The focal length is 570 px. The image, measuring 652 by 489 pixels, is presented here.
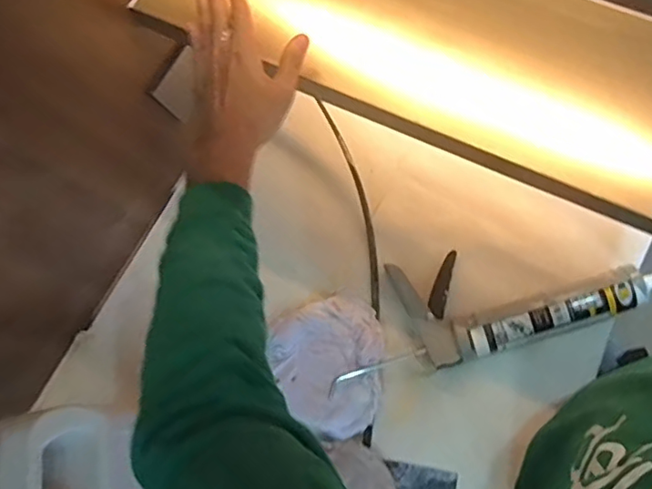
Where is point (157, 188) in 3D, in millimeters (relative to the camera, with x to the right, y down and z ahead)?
(-215, -76, 812)

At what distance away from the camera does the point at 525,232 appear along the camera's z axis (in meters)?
0.718

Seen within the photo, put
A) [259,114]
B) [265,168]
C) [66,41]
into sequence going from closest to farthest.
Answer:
[259,114]
[66,41]
[265,168]

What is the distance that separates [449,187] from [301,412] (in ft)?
1.104

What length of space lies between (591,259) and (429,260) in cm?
20.7

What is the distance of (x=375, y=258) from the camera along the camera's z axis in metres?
0.744

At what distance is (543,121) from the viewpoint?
2.616 ft

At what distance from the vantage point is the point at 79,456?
1.872 feet

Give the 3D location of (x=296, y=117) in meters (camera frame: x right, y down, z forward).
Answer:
(-0.036, -0.179, 0.821)

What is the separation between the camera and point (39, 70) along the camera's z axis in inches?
24.11

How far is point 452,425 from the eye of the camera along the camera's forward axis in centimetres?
66.2

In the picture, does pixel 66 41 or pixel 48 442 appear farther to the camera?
pixel 66 41

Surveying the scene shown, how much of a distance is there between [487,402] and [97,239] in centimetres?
51.9

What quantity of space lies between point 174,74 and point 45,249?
0.822 feet

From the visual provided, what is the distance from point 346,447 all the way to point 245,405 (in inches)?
14.14

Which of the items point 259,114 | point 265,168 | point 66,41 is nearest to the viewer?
point 259,114

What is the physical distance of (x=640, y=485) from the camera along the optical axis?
26.6 cm

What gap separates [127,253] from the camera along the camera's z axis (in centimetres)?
83.8

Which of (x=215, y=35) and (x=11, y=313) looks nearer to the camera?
(x=215, y=35)

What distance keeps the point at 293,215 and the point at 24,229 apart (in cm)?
30.0

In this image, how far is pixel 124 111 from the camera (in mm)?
718

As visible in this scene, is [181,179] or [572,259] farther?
[181,179]

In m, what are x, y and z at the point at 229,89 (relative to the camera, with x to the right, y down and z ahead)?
(-0.083, -0.140, 0.535)
